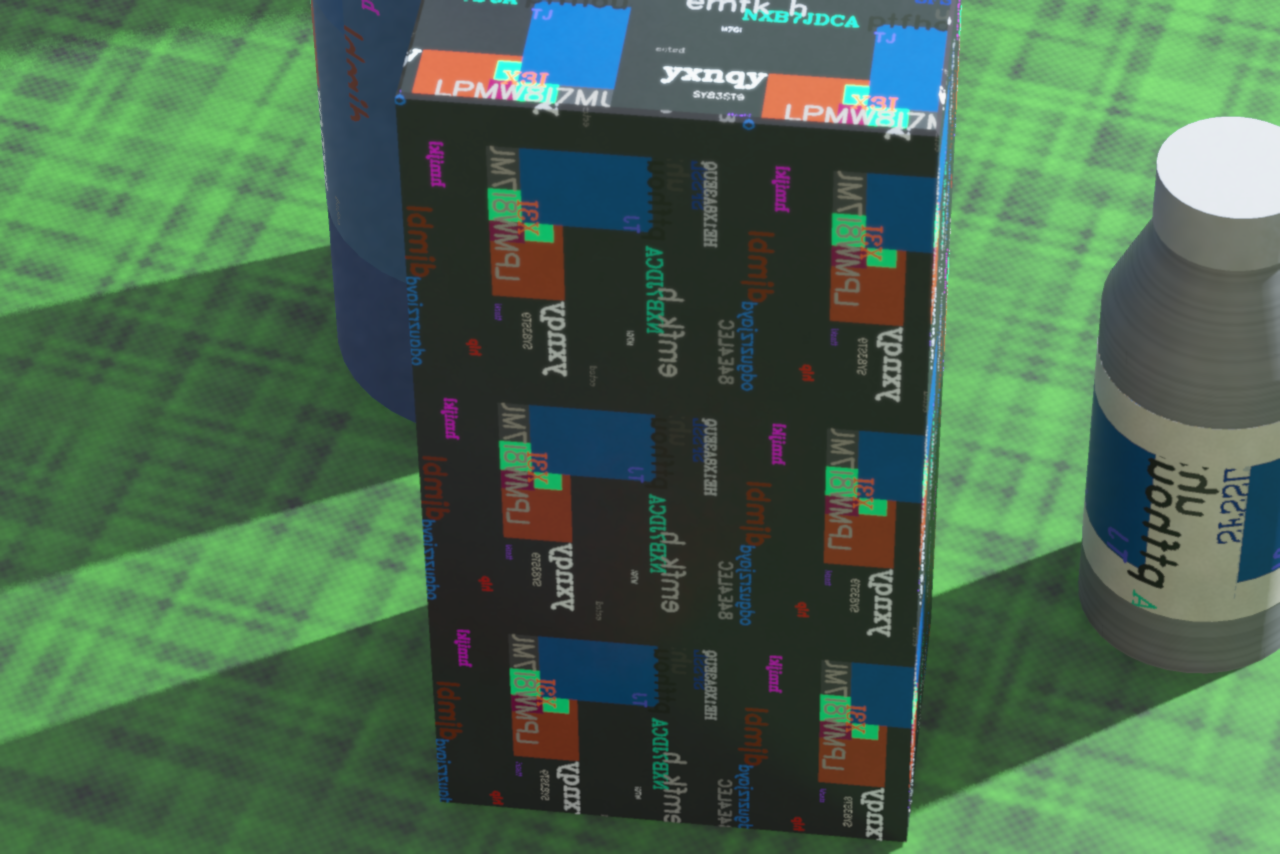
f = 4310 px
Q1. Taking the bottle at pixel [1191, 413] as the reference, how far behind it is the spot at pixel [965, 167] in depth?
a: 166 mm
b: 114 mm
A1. a: 166 mm

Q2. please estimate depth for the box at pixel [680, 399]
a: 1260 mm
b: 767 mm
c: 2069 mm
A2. b: 767 mm

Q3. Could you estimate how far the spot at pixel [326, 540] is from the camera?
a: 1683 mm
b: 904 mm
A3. b: 904 mm

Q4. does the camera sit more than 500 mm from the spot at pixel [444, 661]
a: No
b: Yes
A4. b: Yes

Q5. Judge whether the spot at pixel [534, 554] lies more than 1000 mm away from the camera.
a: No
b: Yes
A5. a: No

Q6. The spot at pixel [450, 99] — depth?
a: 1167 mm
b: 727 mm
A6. b: 727 mm

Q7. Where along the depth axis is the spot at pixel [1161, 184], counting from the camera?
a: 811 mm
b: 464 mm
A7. a: 811 mm

